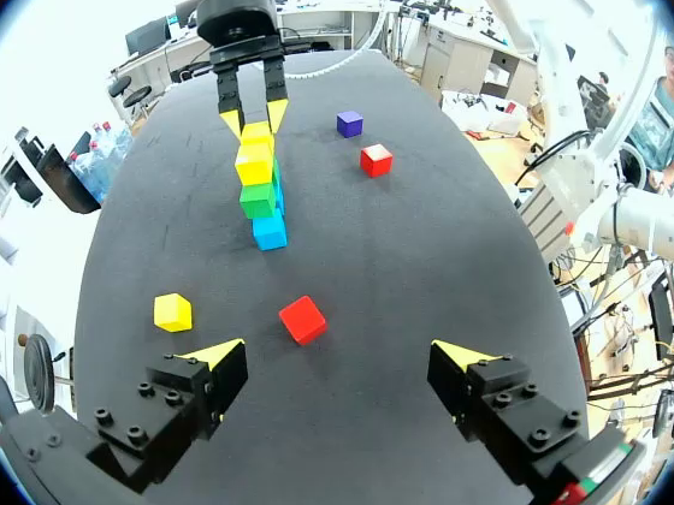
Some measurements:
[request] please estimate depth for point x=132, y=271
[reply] 253 millimetres
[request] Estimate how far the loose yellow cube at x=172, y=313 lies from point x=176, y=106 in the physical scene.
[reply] 567 millimetres
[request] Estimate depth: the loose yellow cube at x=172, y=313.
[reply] 202 millimetres
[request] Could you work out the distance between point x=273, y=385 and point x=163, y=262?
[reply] 200 millimetres
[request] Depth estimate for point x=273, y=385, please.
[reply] 203 millimetres
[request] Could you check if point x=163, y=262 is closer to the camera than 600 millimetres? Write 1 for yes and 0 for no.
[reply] 1
